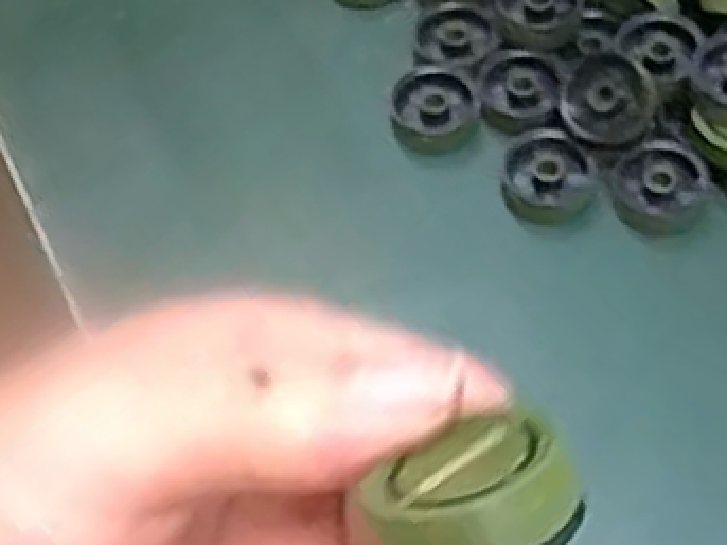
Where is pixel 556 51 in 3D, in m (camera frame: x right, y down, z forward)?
(0.057, -0.065, 0.379)

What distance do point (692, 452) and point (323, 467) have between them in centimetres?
17.6

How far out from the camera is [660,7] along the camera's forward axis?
37.3cm

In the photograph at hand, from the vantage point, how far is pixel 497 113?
37.4cm

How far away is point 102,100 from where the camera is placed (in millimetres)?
389

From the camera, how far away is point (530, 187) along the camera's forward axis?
0.361 m

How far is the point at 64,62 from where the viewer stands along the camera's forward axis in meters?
0.397

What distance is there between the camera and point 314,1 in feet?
1.343

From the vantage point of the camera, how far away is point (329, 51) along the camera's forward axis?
1.310 ft

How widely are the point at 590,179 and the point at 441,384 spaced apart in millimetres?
203

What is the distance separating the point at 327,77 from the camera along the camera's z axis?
15.54 inches

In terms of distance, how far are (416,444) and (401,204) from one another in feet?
0.670

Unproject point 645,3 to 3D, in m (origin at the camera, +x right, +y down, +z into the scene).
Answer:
(0.083, -0.079, 0.375)

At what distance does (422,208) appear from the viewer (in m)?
0.367

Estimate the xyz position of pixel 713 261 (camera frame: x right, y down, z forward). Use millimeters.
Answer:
(95, -3, 351)
